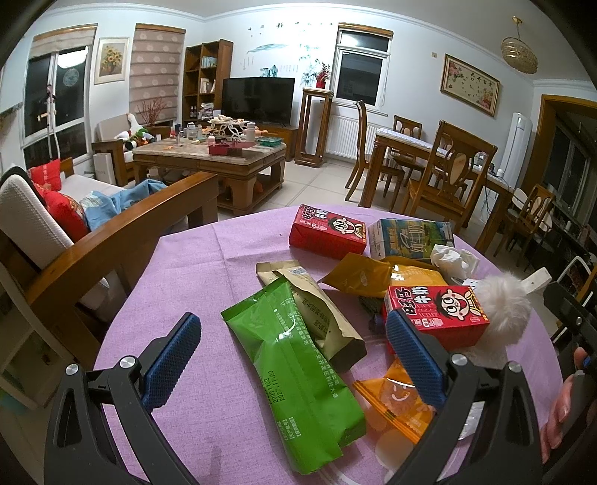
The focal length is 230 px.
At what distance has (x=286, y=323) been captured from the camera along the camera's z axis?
0.17 meters

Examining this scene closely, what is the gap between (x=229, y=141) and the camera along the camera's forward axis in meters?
1.73

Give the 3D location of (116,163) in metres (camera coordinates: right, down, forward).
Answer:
(-2.102, -1.012, 1.984)

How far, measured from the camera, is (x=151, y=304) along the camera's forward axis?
0.19 m

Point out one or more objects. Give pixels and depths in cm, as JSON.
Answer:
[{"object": "plain lilac tablecloth", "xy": [194, 261], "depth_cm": 25.3}, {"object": "bright green snack bag", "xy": [298, 377], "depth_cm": 13.4}, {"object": "orange wrapper", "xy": [395, 402], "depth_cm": 12.2}, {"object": "tan paper pouch", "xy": [317, 309], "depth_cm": 17.7}]

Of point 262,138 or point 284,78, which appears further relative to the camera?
point 284,78

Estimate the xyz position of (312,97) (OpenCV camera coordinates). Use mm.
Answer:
(284, -2269, 2909)

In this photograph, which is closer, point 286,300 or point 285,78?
point 286,300

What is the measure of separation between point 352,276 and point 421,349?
0.15 metres

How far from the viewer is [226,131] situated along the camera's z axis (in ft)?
6.48

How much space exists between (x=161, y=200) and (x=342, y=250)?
0.67 metres

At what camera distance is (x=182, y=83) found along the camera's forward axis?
309.0 cm

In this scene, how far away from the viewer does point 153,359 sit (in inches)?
2.66

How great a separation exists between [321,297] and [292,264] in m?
0.07

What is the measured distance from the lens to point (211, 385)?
144 mm

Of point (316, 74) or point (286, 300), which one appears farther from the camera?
point (316, 74)

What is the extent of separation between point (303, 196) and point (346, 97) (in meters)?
2.09

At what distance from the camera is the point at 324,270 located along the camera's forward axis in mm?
271
